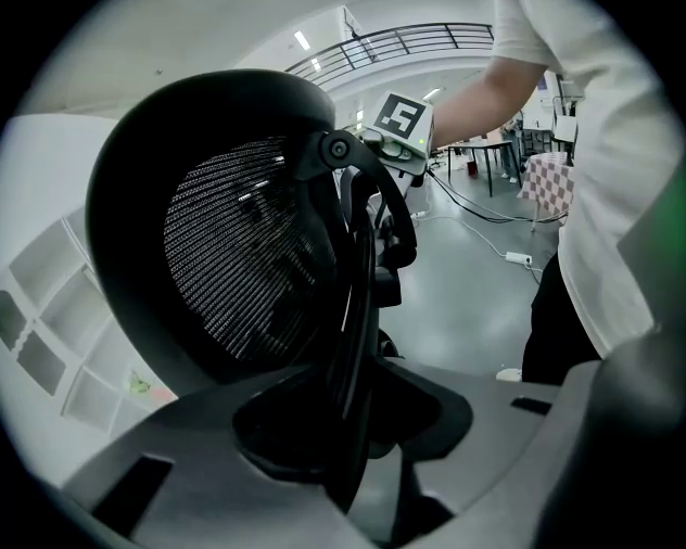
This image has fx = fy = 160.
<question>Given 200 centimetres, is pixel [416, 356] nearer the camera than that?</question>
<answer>yes</answer>
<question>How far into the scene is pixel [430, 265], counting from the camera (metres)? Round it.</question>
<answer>roughly 1.38 metres</answer>
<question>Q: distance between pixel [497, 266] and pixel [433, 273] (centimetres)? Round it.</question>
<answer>roughly 54 centimetres</answer>
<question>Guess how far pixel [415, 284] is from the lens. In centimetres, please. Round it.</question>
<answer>roughly 131 centimetres</answer>
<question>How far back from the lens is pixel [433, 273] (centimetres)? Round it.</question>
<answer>roughly 129 centimetres</answer>
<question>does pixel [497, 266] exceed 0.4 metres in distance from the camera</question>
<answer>yes</answer>
